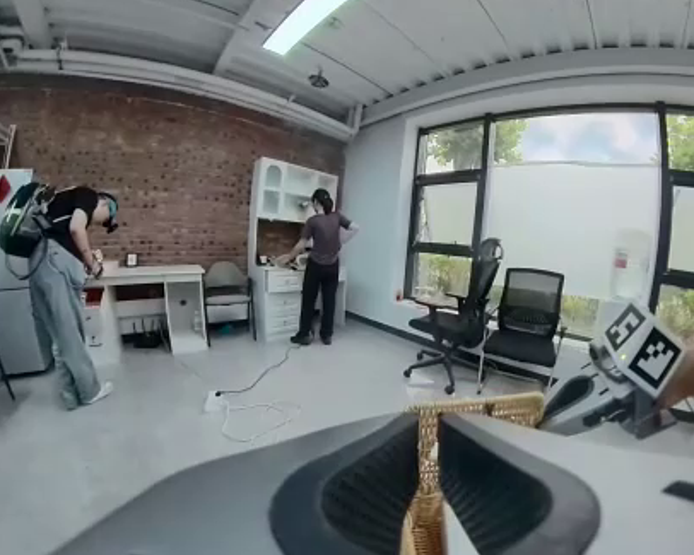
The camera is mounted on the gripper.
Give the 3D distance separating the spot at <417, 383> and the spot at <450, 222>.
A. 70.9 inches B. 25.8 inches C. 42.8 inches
A
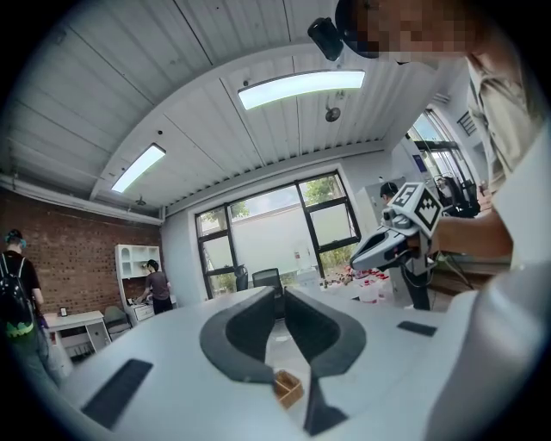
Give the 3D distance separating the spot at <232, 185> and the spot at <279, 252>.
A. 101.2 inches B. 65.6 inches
B
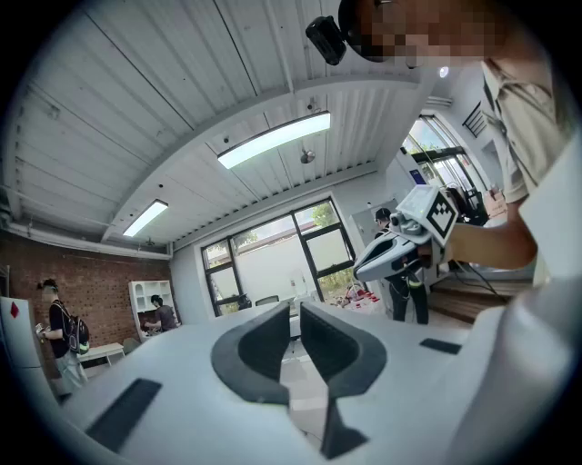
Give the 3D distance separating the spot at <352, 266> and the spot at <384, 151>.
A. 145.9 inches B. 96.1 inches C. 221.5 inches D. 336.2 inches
B
